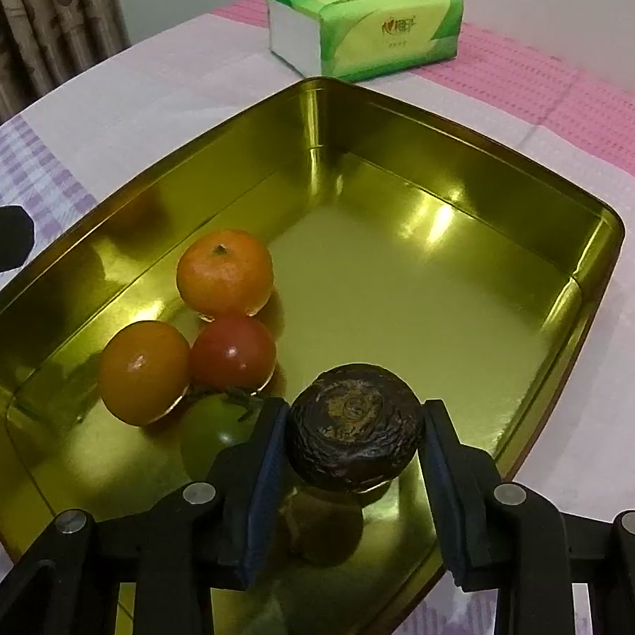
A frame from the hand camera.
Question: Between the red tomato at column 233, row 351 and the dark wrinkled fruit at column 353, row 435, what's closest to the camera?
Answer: The dark wrinkled fruit.

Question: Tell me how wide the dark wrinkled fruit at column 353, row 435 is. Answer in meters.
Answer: 0.034m.

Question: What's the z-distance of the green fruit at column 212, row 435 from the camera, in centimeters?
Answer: 12.5cm.

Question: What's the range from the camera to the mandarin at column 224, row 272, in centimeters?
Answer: 16.0cm.

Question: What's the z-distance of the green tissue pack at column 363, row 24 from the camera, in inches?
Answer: 10.4in.

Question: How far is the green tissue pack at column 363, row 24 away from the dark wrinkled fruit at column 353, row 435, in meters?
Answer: 0.279m.

